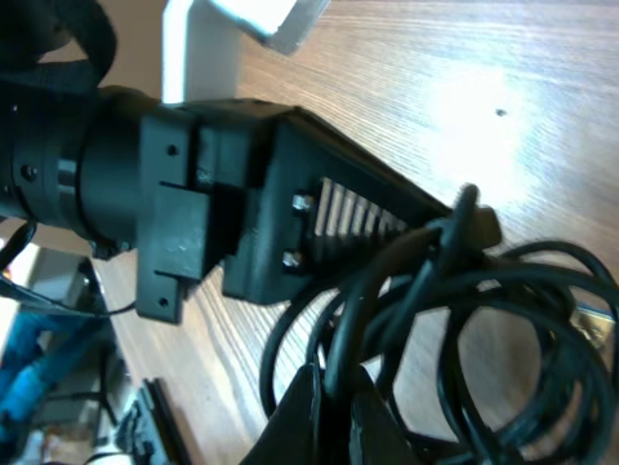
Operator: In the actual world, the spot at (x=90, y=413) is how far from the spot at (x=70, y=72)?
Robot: about 282.5 centimetres
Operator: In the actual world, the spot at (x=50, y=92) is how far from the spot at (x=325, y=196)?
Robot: about 9.9 centimetres
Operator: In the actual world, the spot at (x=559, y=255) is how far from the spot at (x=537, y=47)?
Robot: about 13.2 centimetres
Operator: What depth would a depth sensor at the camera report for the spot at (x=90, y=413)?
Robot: about 247.6 centimetres
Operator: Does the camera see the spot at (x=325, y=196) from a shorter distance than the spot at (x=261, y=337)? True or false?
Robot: true
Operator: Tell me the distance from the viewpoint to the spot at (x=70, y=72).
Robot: about 15.4 centimetres
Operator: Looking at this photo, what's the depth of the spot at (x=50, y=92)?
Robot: about 14.5 centimetres
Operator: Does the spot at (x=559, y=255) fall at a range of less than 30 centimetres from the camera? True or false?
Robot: true
